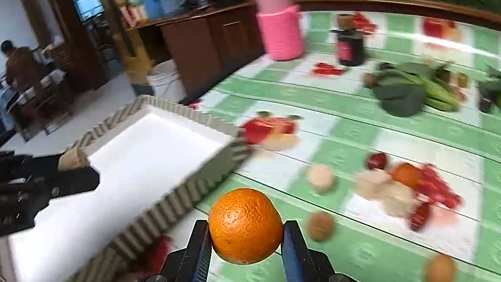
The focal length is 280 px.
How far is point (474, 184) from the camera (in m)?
0.207
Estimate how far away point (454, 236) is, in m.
0.180
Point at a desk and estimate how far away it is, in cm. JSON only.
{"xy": [372, 271], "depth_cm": 18.7}
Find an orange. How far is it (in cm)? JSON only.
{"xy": [245, 226], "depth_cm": 10.9}
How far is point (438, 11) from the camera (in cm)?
79.1
